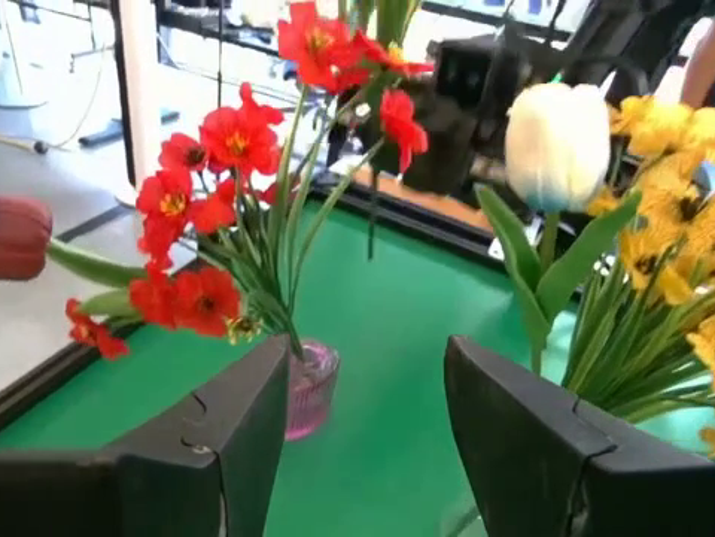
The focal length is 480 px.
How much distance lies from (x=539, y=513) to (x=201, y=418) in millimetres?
49

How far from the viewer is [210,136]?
206 mm

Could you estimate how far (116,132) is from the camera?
2.672 metres

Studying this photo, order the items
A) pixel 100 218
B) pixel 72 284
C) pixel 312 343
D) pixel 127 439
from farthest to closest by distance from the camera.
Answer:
pixel 100 218 > pixel 72 284 > pixel 312 343 > pixel 127 439

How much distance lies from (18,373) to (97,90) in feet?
8.046

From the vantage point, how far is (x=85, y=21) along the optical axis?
3553mm

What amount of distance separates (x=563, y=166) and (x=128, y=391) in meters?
0.388

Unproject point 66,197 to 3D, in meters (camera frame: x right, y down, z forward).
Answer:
(-1.321, -0.321, 2.081)

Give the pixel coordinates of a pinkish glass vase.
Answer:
(312,393)

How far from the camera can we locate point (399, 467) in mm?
405

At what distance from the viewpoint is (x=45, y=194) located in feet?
6.789

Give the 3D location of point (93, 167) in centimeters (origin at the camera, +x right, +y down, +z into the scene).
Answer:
(-134.0, -50.9, 233.9)

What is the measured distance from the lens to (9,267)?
19.9 centimetres

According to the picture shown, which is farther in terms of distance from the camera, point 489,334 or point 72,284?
point 72,284

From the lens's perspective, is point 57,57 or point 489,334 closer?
point 489,334

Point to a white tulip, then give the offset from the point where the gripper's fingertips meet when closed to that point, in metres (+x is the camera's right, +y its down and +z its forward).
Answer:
[557,142], offset (0.066, -0.063, 0.059)

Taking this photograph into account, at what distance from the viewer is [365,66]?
0.194 metres

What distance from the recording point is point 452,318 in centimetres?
58.3

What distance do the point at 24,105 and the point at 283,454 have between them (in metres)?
3.254
